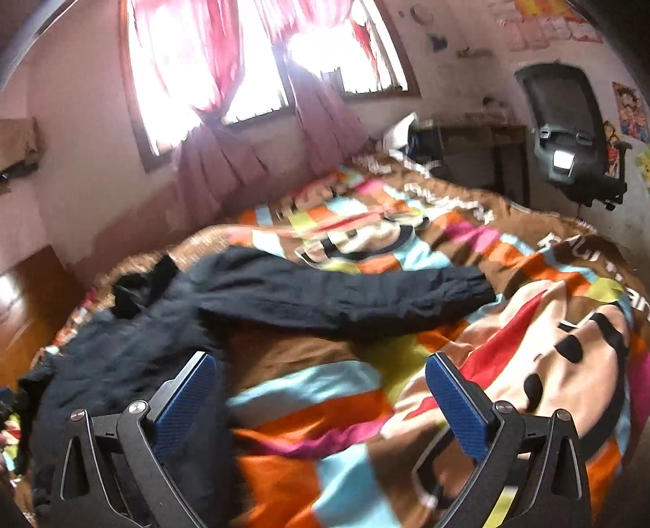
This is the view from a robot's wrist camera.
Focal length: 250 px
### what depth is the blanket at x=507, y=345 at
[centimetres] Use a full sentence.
Measured from the camera, the blanket at x=507, y=345 is 24.2 cm away.

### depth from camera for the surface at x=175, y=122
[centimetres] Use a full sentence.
The range from the camera to the surface at x=175, y=122 is 96.3 cm.

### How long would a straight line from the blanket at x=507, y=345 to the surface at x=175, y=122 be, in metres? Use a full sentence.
The actual distance between the blanket at x=507, y=345 and the surface at x=175, y=122 is close to 1.561 m.

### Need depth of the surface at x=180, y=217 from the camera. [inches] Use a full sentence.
Seen from the camera, the surface at x=180, y=217 lies at a depth of 45.9 in.

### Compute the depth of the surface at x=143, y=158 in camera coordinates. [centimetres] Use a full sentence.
From where the picture was taken, the surface at x=143, y=158 is about 96.4 cm away.

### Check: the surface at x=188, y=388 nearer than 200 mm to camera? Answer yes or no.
Yes.

